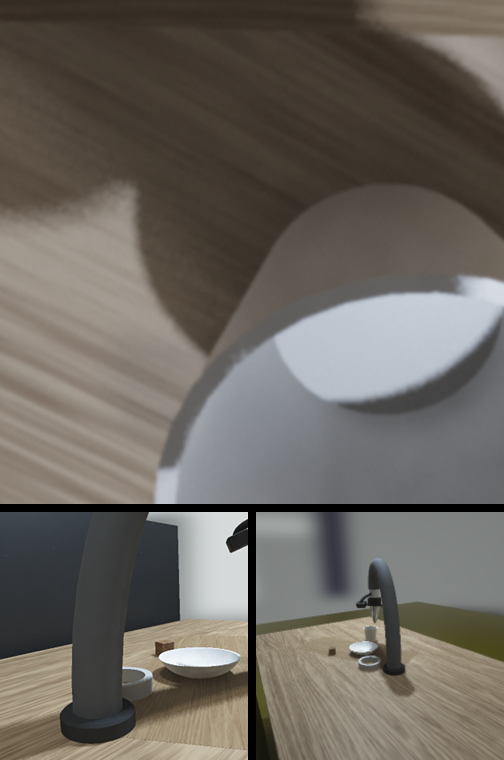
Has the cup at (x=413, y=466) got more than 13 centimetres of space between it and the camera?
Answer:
yes
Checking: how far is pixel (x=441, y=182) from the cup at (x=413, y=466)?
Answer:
Somewhere around 5.9 centimetres.
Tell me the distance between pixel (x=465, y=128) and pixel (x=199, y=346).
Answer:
It comes to 7.4 centimetres.
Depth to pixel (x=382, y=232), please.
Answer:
About 17.8 centimetres from the camera.
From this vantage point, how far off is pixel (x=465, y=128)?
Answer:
Maybe 21.9 centimetres.
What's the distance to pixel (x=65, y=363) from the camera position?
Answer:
It's roughly 24.3 centimetres from the lens.
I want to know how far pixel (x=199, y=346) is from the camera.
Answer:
I'd say 24.0 centimetres.
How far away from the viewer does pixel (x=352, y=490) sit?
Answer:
Maybe 21.8 centimetres.
